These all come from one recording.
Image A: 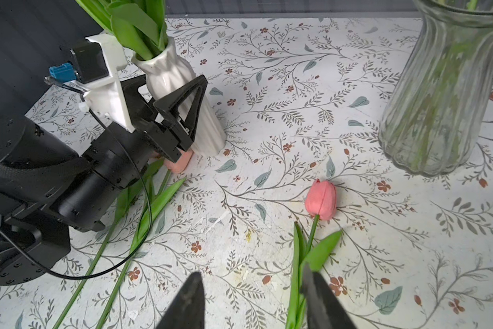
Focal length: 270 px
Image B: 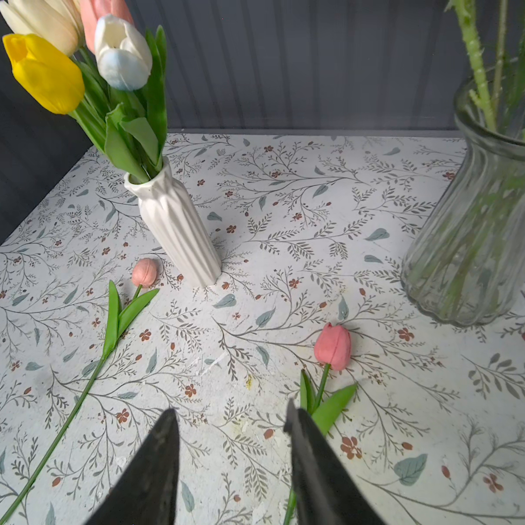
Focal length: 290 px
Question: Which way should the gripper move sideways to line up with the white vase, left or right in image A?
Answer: left

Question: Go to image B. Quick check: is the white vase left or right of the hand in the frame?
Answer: left

